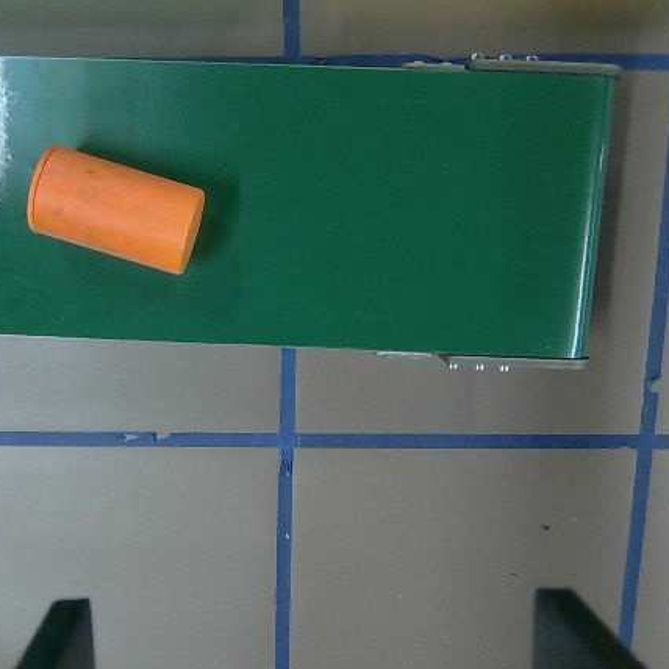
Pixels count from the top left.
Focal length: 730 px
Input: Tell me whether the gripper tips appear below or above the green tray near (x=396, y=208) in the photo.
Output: Below.
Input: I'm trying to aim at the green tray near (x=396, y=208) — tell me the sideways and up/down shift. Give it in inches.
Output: 2.5 in right and 4.2 in up.
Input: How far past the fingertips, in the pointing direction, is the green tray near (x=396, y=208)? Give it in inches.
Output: Roughly 9.6 in.
